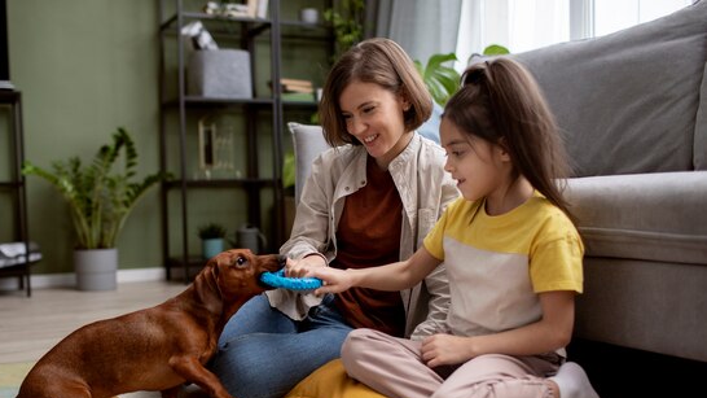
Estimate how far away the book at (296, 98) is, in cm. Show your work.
Opposite edges: (281, 98), (315, 97)
True size ≈ 19.2 cm
Size in pixels = √((315 − 281)² + (98 − 97)²) = 34 px
Focal length ≈ 800 px
Distance from the camera = focal length × true size ÷ size in pixels = 800 × 19.2 ÷ 34 = 451.8 cm
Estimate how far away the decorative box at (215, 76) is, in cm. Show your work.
Opposite edges: (187, 73), (251, 73)
True size ≈ 34.4 cm
Size in pixels = 251 − 187 = 64 px
Distance from the camera = focal length × true size ÷ size in pixels = 800 × 34.4 ÷ 64 = 430.0 cm
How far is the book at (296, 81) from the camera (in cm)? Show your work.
Opposite edges: (280, 81), (313, 84)
True size ≈ 18.7 cm
Size in pixels = √((313 − 280)² + (84 − 81)²) = 33 px
Distance from the camera = focal length × true size ÷ size in pixels = 800 × 18.7 ÷ 33 = 453.3 cm
